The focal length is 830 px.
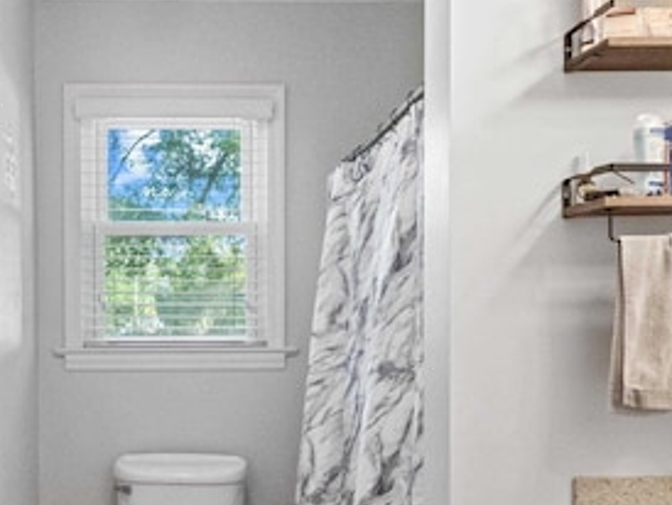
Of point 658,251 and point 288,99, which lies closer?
point 658,251

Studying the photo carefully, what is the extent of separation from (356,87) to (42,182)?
120 cm

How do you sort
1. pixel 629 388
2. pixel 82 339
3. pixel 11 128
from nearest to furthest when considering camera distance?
pixel 629 388, pixel 11 128, pixel 82 339

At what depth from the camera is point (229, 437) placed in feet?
9.74

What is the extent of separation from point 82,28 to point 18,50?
1.30ft

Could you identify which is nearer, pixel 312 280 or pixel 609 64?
pixel 609 64

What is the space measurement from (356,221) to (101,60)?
1142mm

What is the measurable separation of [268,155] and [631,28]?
170 cm

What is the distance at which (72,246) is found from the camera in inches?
115

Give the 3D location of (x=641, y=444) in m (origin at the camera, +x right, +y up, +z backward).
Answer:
(0.53, -0.35, -1.58)

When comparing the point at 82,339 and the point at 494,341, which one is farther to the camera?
the point at 82,339

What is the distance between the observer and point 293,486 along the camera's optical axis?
3011 mm

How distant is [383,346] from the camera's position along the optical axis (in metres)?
2.25

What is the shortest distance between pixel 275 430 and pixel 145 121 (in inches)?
48.5

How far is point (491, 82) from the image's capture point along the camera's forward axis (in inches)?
62.4

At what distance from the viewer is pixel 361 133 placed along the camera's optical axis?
319 cm

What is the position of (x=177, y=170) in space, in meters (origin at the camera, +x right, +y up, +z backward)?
(-0.59, 0.30, -3.07)

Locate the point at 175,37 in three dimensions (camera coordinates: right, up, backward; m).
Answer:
(-0.59, 0.77, -3.05)

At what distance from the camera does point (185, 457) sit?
2.85 metres

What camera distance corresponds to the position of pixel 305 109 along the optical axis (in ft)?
10.3

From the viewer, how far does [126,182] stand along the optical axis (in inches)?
119

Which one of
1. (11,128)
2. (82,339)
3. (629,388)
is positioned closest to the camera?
(629,388)

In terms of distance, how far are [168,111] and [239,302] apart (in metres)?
0.74
